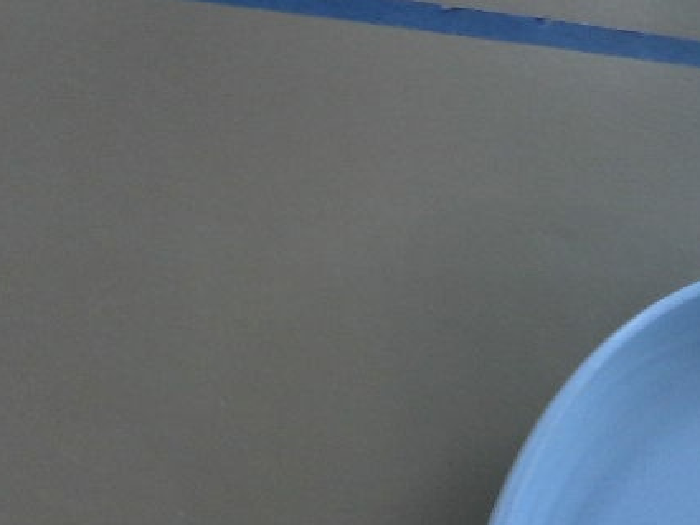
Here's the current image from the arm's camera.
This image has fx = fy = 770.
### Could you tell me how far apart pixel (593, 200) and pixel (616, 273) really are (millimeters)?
24 mm

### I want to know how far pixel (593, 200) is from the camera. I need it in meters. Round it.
0.24 m

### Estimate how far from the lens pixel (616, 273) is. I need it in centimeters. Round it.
23 cm

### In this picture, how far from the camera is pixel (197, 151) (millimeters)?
220 mm

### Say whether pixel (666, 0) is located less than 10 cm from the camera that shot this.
nope

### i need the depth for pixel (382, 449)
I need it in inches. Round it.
8 in

